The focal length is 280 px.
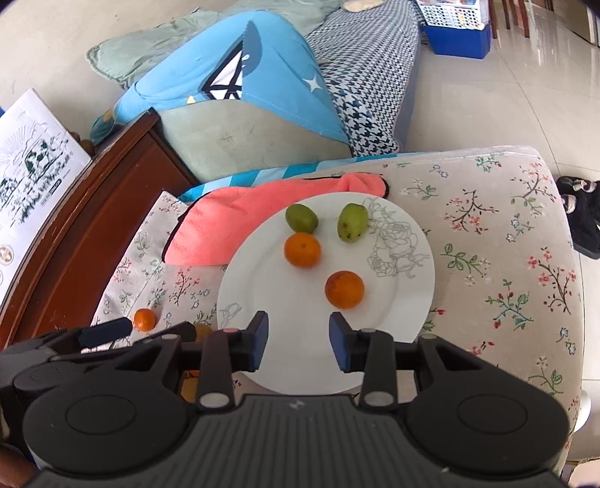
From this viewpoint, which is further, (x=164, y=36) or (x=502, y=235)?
(x=164, y=36)

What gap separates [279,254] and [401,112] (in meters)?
0.65

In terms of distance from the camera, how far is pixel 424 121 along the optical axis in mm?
868

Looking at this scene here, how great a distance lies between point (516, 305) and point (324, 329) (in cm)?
16.3

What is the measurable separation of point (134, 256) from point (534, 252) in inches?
20.56

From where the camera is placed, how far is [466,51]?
3.353 ft

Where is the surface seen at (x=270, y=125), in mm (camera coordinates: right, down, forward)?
(-36, -180, 368)

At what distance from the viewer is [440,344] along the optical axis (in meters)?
0.08

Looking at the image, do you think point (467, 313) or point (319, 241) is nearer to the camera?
point (467, 313)

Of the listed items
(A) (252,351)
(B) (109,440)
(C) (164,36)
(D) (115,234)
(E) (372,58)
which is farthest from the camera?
(C) (164,36)

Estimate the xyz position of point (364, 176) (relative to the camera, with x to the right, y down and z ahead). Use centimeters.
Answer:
(7.7, -8.6, 29.9)

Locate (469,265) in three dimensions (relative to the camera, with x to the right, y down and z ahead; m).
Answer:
(0.147, 0.011, 0.205)

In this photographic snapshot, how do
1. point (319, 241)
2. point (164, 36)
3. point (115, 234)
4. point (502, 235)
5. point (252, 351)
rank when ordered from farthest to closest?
point (164, 36) → point (115, 234) → point (319, 241) → point (502, 235) → point (252, 351)

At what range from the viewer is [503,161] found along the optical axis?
9.51 inches

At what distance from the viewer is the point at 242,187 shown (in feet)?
1.32

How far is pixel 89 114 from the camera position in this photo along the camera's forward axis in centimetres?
58.6

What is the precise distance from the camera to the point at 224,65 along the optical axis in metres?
0.30

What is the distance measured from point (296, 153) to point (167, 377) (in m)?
0.38

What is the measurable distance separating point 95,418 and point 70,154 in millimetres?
504

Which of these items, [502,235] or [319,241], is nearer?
[502,235]

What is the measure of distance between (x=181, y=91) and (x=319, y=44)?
60.2cm

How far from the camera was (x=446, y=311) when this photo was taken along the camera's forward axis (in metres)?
0.19

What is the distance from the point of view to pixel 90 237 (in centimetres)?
35.8
